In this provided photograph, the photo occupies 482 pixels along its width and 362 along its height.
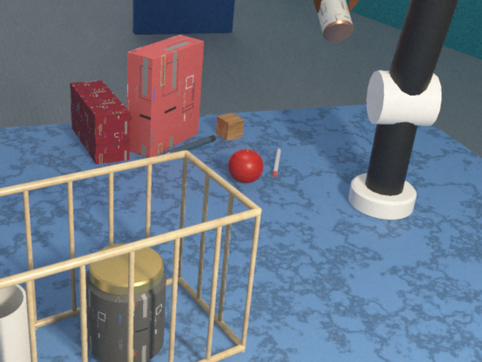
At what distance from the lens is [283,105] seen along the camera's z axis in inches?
136.68

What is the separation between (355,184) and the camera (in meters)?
1.134

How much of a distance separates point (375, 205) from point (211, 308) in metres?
0.449

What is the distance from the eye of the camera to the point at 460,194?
3.979ft

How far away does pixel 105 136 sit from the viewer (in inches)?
46.17

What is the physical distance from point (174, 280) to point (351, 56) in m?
3.822

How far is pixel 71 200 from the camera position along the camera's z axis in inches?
29.67

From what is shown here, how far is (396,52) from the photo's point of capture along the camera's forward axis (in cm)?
100.7

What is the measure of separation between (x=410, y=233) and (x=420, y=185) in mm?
177

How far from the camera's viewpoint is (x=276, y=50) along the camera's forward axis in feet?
14.135

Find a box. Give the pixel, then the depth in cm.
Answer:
[100, 121], 115.6 cm

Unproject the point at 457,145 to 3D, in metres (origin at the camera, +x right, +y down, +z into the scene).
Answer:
(0.450, -0.073, 1.404)

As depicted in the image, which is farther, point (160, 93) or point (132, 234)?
point (160, 93)

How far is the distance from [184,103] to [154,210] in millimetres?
277

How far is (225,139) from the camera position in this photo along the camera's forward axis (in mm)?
1329

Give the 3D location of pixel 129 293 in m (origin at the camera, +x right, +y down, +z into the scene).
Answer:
(-0.108, 0.110, 0.658)

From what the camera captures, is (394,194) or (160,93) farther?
(160,93)
